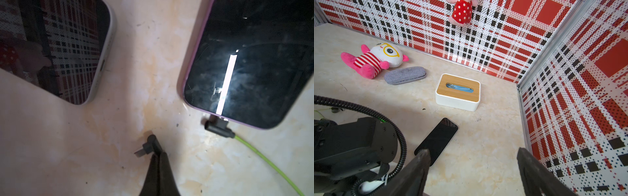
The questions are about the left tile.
(1) distance the purple-edged phone at column 254, row 68 and the black angled plug at column 219, row 126
Use metres.
Solution: 0.042
(2) Distance of the pale-edged phone at column 59, row 50 relative to pixel column 213, row 155 in metres?
Solution: 0.136
(3) how much farther is pixel column 213, row 155 compared to the purple-edged phone at column 254, row 68
Use metres.
Solution: 0.026
(4) How far away from the viewer does the black angled plug at column 219, row 126 sit in metres?
Solution: 0.080
